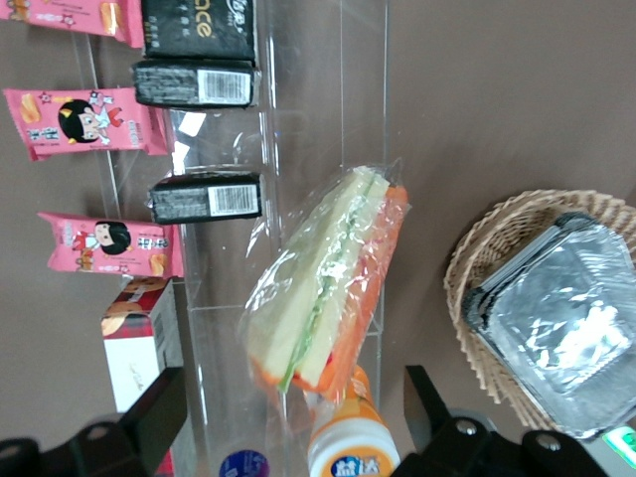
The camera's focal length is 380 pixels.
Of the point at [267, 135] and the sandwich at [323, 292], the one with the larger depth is the point at [267, 135].
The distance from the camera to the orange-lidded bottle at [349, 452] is 21.8 centimeters.
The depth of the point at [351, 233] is 22.0 centimeters.
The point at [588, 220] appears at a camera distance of 36.7 centimeters.
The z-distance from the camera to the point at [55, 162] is 37.4 centimeters.
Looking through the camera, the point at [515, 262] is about 37.8 centimeters away.
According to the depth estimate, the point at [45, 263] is 40.1 centimeters from the camera.
